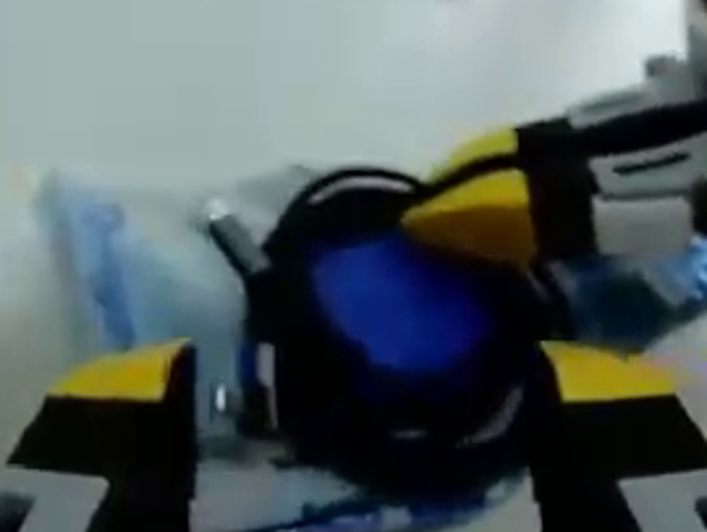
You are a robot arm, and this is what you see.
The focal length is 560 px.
Roughly how far is pixel (250, 496) from pixel (412, 124) in the actual scene? Report lengths in millimetres. Number only.
=> 206
Out of pixel (331, 200) and pixel (493, 530), which is closer in?
=> pixel (493, 530)
Which is at a greater distance from the camera, pixel (700, 142) or pixel (250, 496)?
=> pixel (700, 142)
Work out how far pixel (456, 328) is from the camera's viewpoint. Report lengths in millimetres. Number only.
=> 172
Please tell me the depth of pixel (530, 153) as seen from the camera. Report lengths in millimetres. Number only.
=> 191
How far from the camera would you say pixel (412, 124) is? Report lengths in millimetres. Number only.
=> 278
